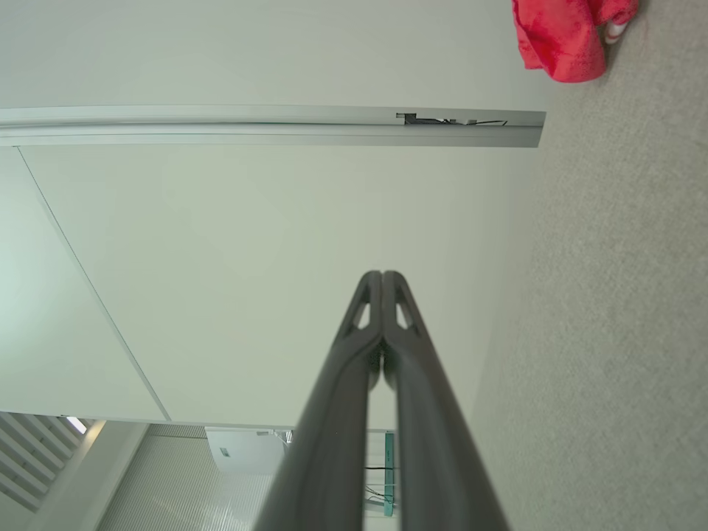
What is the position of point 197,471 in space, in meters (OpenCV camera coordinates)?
(-1.031, 1.355, 2.443)

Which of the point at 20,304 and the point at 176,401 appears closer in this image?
the point at 20,304

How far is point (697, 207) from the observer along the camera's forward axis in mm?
145

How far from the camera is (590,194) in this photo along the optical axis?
0.768 feet

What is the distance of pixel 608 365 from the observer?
0.684ft

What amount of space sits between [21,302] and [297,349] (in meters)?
0.75

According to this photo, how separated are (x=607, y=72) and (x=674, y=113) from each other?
7.9 centimetres

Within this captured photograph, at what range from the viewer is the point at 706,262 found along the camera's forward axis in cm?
14.1

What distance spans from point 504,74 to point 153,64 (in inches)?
23.09

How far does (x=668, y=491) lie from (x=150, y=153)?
84.8cm

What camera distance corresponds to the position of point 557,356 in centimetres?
27.4

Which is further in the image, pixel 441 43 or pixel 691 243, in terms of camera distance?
pixel 441 43

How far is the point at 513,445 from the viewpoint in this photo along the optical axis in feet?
1.22

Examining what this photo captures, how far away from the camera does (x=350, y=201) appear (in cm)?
73.8

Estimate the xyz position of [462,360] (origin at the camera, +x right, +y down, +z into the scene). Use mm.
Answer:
(305, 266, 997)

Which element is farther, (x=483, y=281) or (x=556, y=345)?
(x=483, y=281)

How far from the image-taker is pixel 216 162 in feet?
2.35

